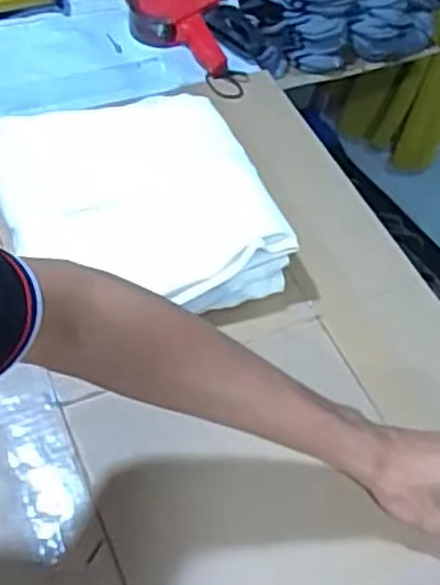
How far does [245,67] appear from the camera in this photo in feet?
3.201

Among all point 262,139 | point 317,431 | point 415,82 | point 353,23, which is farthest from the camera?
point 415,82

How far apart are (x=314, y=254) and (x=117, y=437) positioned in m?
0.281

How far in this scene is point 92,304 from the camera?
46.6cm

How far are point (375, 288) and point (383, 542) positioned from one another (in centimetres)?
25.8

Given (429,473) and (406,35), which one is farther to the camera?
(406,35)

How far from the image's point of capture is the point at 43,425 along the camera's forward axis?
0.646 meters

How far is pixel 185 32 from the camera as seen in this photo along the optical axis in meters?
0.959

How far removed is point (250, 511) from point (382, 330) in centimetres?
22.1

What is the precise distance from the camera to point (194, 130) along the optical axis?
0.789 meters

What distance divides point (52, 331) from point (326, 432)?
0.214 meters

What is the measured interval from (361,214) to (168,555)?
0.411 meters

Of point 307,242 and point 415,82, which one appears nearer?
point 307,242

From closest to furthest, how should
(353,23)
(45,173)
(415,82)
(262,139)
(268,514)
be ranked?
(268,514), (45,173), (262,139), (353,23), (415,82)

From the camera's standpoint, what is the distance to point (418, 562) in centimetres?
59.4

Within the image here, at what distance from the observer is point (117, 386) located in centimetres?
50.2

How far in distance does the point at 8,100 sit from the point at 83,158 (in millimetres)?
221

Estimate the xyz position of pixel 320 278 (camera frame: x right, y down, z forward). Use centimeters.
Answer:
(10.2, -1.4, 77.2)

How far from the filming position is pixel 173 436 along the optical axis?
2.128 feet

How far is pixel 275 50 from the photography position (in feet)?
3.697

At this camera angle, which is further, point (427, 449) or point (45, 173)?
point (45, 173)

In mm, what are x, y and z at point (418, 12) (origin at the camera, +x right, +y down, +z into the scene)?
(319, -451, 1215)

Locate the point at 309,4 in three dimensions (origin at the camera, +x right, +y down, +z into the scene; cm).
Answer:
(13.3, -42.6, 111.7)
